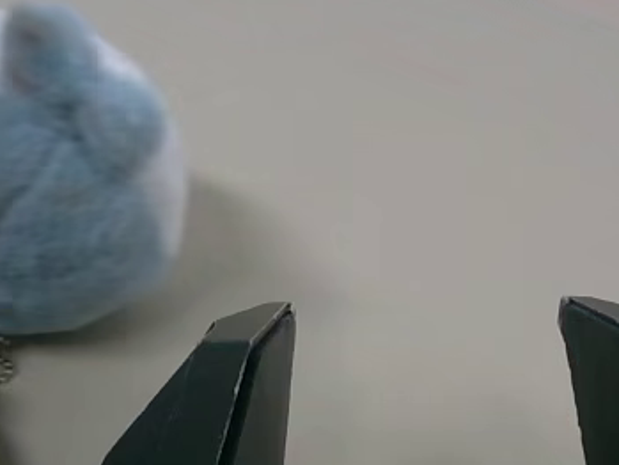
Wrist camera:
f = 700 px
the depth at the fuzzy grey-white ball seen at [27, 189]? 14.3 centimeters.
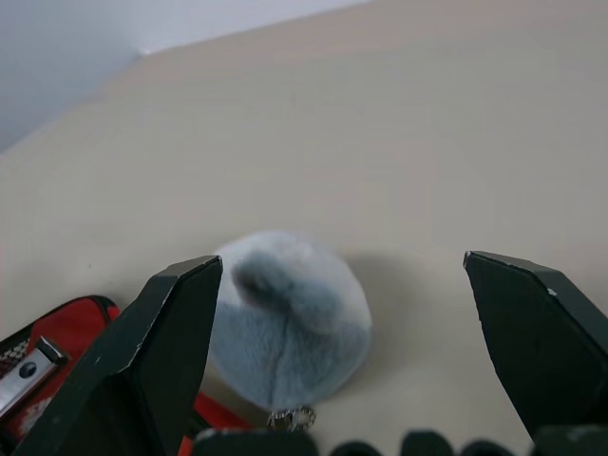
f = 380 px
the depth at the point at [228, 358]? 13.0 centimeters.
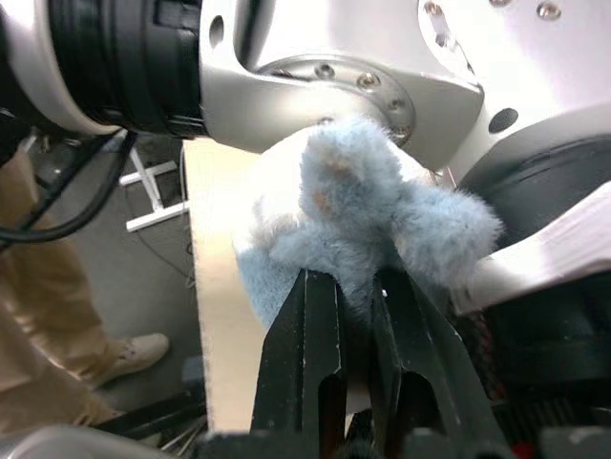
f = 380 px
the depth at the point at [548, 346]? 7.5 centimeters.
